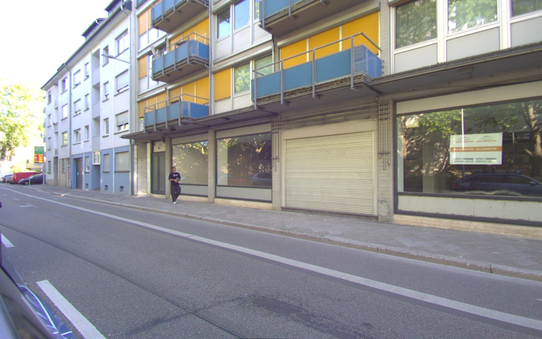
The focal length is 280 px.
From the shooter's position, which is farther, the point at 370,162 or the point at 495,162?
the point at 370,162

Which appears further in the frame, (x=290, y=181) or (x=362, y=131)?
(x=290, y=181)

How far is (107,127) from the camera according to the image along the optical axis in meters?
21.7

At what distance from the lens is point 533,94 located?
599 cm

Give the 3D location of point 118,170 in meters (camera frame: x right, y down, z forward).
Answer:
(-10.96, 0.11, 20.75)

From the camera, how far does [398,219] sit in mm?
7719

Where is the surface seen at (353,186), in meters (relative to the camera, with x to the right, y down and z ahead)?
(2.66, 0.55, 8.64)

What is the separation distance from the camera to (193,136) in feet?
47.2

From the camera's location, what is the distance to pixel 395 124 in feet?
25.7

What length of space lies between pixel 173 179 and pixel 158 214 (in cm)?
253

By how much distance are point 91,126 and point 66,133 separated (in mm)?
8406

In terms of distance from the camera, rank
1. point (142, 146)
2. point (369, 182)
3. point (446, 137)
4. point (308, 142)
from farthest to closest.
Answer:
point (142, 146) → point (446, 137) → point (308, 142) → point (369, 182)

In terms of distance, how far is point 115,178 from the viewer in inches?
819

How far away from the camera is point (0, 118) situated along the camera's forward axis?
70.0 metres

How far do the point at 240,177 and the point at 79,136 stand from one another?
18.8 meters

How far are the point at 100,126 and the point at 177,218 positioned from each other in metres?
19.5

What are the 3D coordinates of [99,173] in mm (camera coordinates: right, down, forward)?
(-14908, 468, 25061)

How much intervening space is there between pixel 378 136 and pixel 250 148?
13360 mm

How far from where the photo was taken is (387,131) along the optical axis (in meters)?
7.90

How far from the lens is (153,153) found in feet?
56.5

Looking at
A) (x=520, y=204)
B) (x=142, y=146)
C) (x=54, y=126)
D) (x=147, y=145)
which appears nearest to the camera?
(x=520, y=204)

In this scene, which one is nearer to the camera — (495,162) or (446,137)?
(495,162)

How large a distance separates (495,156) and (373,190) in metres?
2.87
